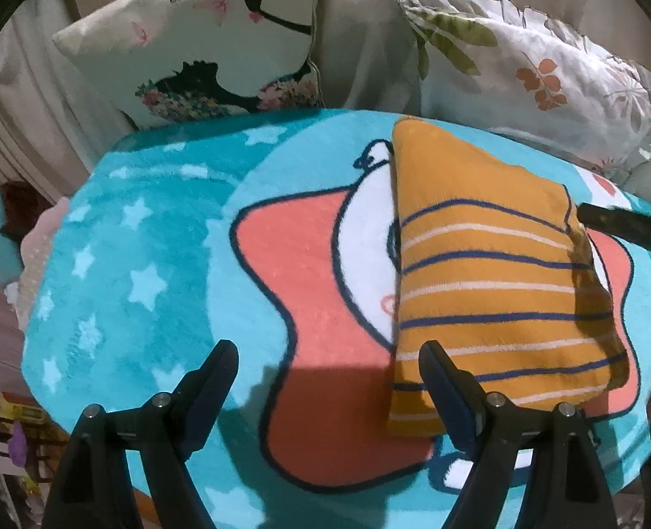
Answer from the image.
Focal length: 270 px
- The teal cartoon blanket at (133, 260) to the folded orange striped garment at (487, 291), how far?
- 0.344 meters
- what is distance of the folded orange striped garment at (487, 291) to the camera
- 0.149 meters
- Which is the more distant of the teal cartoon blanket at (133, 260) and pixel (442, 316)?
- The teal cartoon blanket at (133, 260)
- What is the distance between the camera and pixel (475, 104)?
- 0.281 meters
- Report the depth value at pixel (530, 258).
- 0.157 meters
